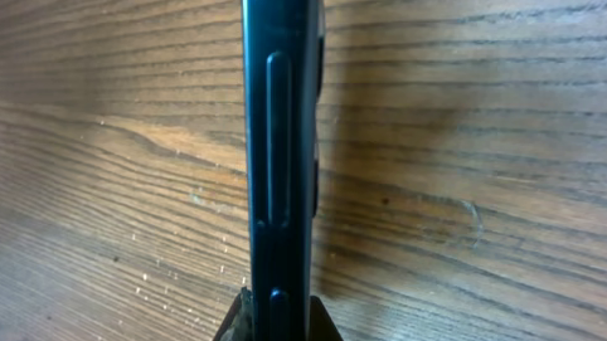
**closer to camera: the spot at (30, 28) or the spot at (549, 213)? Tell me briefly.**
That's the spot at (549, 213).

**I want to know how far the spot at (542, 295) is from the camera. (Unit: cm) Tell me briefly.**
I'd say 14.2 cm.

**How far does the camera sit from the spot at (64, 330)? (Unit: cm) Tell me briefly.**
Depth: 25.8 cm.

**What depth would a depth sensor at the camera report for the spot at (45, 10)? (Unit: cm) Tell me briefly.**
The camera is 23.0 cm from the spot at (45, 10).

**In this picture, how far from the camera is the spot at (581, 286)? (Unit: cm) Tell me briefly.**
Estimated at 13.7 cm.

**How far back from the lens is the spot at (484, 310)? (Unit: cm) Tell me briefly.**
I'd estimate 15.0 cm.

**Measure the spot at (484, 310) to the spot at (542, 295), straight line. (Unit: cm) Tell me briefly.**
Just about 2.0 cm.

